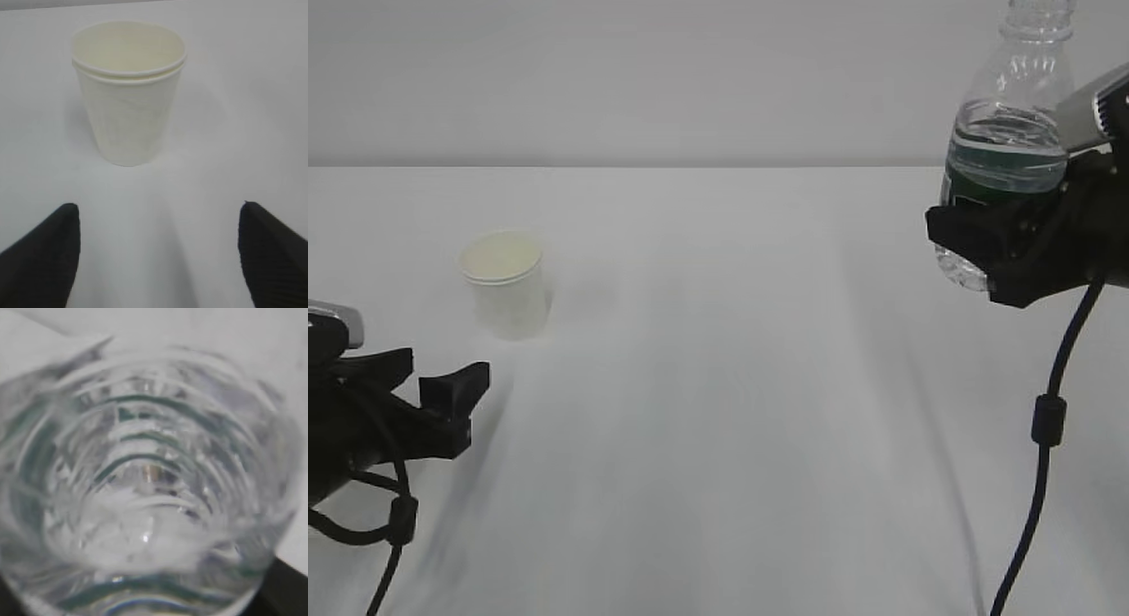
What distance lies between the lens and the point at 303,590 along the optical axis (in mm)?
69

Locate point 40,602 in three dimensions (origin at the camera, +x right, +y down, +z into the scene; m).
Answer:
(-0.025, 0.031, 0.070)

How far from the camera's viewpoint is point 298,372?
44.0 centimetres

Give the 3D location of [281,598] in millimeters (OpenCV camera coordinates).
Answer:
(25, 27, 65)

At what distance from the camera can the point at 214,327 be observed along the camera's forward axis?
18.54 inches

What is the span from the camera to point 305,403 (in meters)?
0.457

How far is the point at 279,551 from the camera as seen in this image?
36.0cm

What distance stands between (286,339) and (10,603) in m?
0.459

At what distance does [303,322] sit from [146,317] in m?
0.250

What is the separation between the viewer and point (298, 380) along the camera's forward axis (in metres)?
0.445

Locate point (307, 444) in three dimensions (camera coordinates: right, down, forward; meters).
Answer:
(0.234, -0.026, 0.492)

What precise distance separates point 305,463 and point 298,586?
442 mm

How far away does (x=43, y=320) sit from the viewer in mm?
672

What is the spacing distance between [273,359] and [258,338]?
0.037 metres

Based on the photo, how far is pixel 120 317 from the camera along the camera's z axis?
557 millimetres

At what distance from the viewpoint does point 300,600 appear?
0.065m
